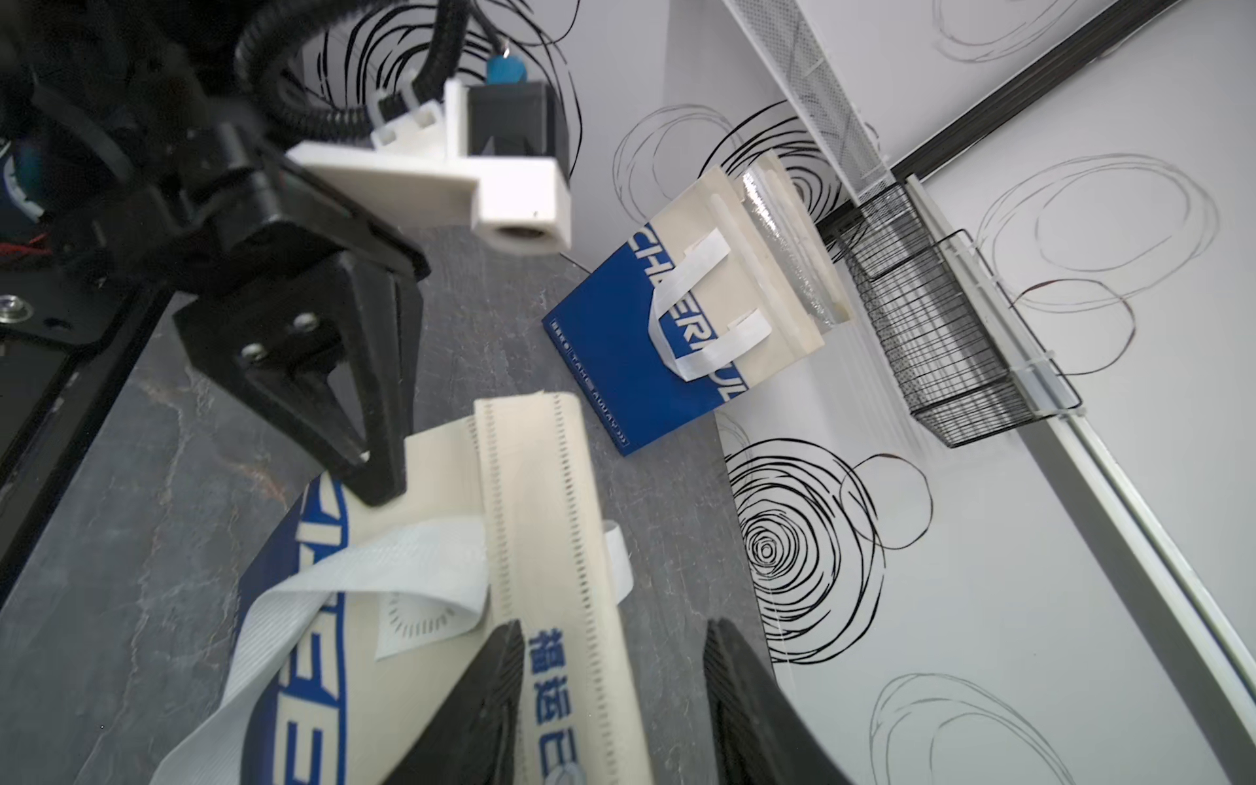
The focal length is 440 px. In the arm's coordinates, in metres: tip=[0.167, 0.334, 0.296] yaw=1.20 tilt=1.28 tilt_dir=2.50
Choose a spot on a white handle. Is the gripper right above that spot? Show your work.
White handle: pixel (748, 331)
Where the gripper would land: (289, 734)
Offset right in the picture ≈ 0.218 m
Offset up in the picture ≈ 0.301 m
Picture right, in the arm's axes = (cos(yaw), sin(yaw)) = (cos(1.20), sin(1.20)) = (0.362, 0.932)
Picture up, in the arm's axes = (-sin(yaw), cos(yaw)) = (-0.932, 0.362)
Move = offset right * picture right + offset up * picture up = 0.218 * (0.362, 0.932) + 0.301 * (-0.932, 0.362) = (-0.202, 0.312) m
Goal = tip + move = (0.167, 0.334) + (-0.202, 0.312) = (-0.035, 0.646) m
Length of the move = sqrt((-0.202)^2 + 0.312^2) = 0.372 m
Lined up (within 0.02 m)? 0.372 >= 0.02, so no
